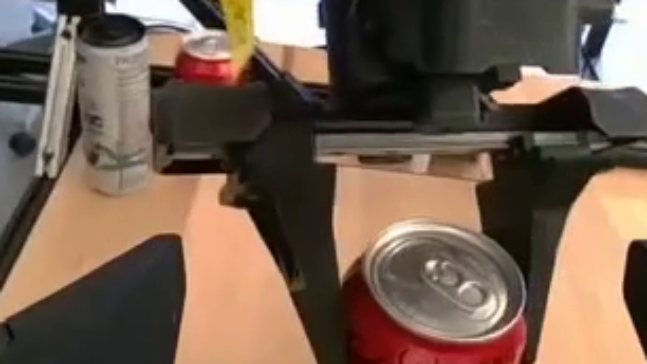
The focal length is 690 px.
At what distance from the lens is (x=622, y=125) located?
0.241m

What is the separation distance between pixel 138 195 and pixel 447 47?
0.485 metres

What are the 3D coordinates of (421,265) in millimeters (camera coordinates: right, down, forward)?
(34, 28, 233)

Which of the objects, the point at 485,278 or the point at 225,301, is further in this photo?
the point at 225,301

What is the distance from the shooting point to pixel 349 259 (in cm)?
39.9

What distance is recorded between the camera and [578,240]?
658mm

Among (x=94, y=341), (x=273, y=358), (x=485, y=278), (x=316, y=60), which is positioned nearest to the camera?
(x=94, y=341)

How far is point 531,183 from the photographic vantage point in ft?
0.801

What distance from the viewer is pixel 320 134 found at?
23.3 centimetres

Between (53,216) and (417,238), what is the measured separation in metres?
0.446

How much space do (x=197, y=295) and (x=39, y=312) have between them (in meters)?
0.294

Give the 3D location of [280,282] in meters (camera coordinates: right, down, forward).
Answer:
(-0.023, 0.054, 0.381)

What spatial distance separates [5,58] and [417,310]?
66.6 cm

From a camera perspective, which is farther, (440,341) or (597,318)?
(597,318)

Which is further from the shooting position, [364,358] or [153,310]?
[364,358]

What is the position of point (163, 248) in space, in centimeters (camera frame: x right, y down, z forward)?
(-2.3, 0.9, 10.1)

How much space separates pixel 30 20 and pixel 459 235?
8.207 feet

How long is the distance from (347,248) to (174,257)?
308 millimetres

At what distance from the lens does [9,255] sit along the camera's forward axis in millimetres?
566

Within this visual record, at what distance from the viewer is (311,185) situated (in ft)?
0.707

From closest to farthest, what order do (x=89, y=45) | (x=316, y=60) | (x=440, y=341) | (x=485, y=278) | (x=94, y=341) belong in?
(x=94, y=341), (x=440, y=341), (x=485, y=278), (x=89, y=45), (x=316, y=60)

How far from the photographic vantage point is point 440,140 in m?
0.239

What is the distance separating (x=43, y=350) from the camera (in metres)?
0.070
